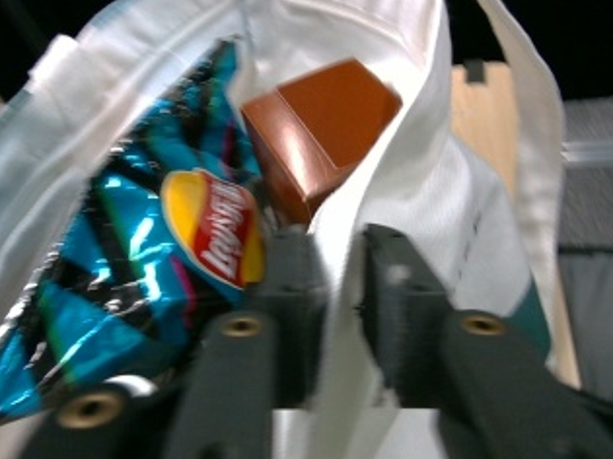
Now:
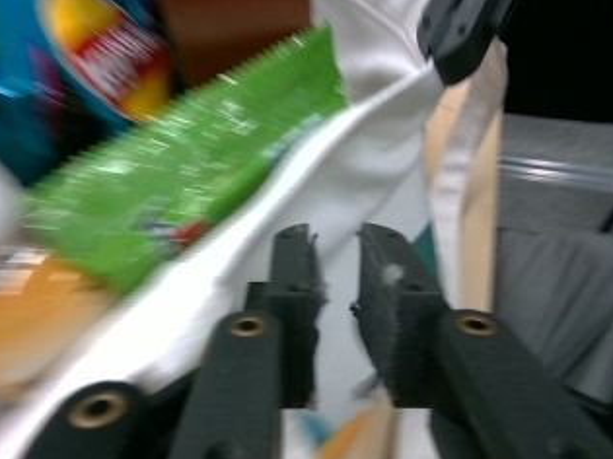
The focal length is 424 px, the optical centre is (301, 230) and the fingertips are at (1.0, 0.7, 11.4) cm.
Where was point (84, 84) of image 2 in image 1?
[212, 275]
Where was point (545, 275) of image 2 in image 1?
out of view
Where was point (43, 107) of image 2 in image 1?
[188, 310]
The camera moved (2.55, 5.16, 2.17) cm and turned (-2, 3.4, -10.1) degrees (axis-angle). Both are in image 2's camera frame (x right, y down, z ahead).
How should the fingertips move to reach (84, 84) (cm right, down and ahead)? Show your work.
Same point in image 1: (212, 275)
Lens distortion: small
Without the rotation = (212, 275) rotated by (2, -3.4, 10.1) degrees = (180, 242)
Shift in y = 242 - 84 = 158 px
Pixels from centre = 242 - 230 = 12 px
Depth = (focal length × move down - pixels from centre × move ahead) / shift = (424 × 5.16 - 12 × 2.17) / 158 = (2187.84 - 26.04) / 158 = 2161.8 / 158 = 13.7 cm
Right of the camera = (x - centre x) × depth / focal length = (84 - 301) × 13.7 / 424 = -7.0 cm
Down from the camera = (y - centre y) × depth / focal length = (84 - 230) × 13.7 / 424 = -4.7 cm
Offset = (right, down, depth) - fingertips = (-7.0, -4.7, 13.7) - (1.0, 0.7, 11.4) = (-8.0, -5.4, 2.3) cm
If I closed now, would that point be between the fingertips? no
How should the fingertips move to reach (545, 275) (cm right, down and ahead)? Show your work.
Same point in image 1: out of view, so can't triangulate
Depth by eye ≈ 30.6 cm
Right of the camera ≈ 17.8 cm
Down from the camera ≈ 3.3 cm
Offset = (right, down, depth) - fingertips = (17.8, 3.3, 30.6) - (1.0, 0.7, 11.4) = (16.8, 2.6, 19.2) cm
If I closed now, would that point be between the fingertips? no
